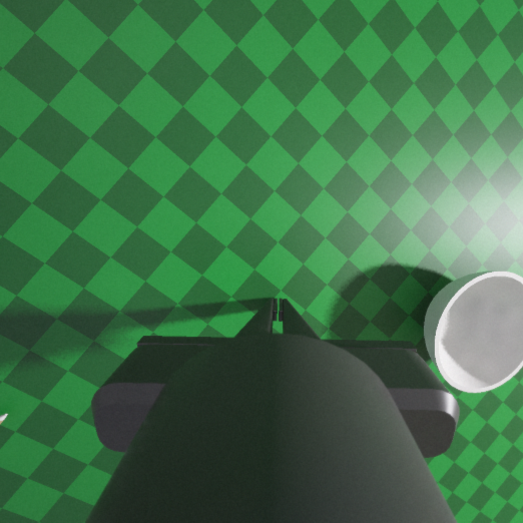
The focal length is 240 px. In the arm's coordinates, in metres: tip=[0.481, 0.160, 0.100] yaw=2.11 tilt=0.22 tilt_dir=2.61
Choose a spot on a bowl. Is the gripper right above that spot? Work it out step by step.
Bowl: pixel (482, 329)
Spot straight below the gripper: (277, 301)
Error right in the picture ~ 0.161 m
Error up in the picture ~ -0.029 m
Picture right, in the arm's axes = (cos(yaw), sin(yaw)) = (cos(2.11), sin(2.11)) = (-0.513, 0.858)
Picture up, in the arm's axes = (-sin(yaw), cos(yaw)) = (-0.858, -0.513)
Move = error right * picture right + error up * picture up = 0.161 * (-0.513, 0.858) + (-0.029) * (-0.858, -0.513) = (-0.058, 0.153) m
Goal = tip + move = (0.481, 0.160) + (-0.058, 0.153) = (0.423, 0.313) m
Distance to move = sqrt((-0.058)**2 + 0.153**2) = 0.164 m
Lined up (within 0.02 m)? 0.164 >= 0.02, so no
